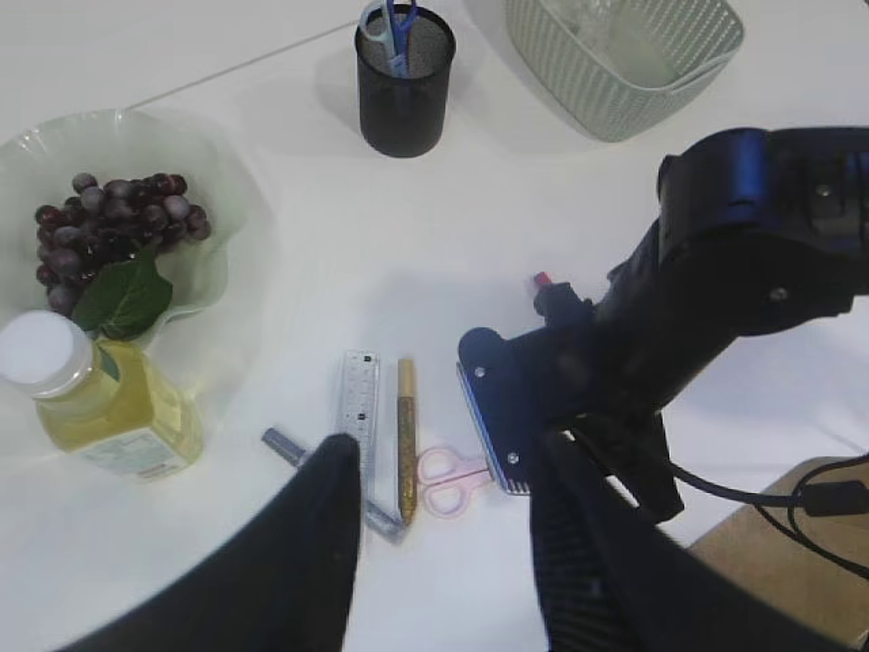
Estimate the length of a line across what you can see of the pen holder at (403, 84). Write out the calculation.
Actual size ≈ 7.5 cm
Edge pixels: (359, 86), (448, 80)
Size in pixels = √((448 − 359)² + (86 − 80)²) = 89 px
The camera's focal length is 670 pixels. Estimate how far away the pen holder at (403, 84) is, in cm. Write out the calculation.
Depth = focal length × actual size / size in pixels = 670 × 7.5 / 89 = 56.5 cm
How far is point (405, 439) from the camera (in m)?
0.513
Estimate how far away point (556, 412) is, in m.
0.352
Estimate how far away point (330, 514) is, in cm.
9.2
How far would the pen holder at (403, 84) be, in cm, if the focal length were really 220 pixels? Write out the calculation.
Depth = focal length × actual size / size in pixels = 220 × 7.5 / 89 = 18.5 cm
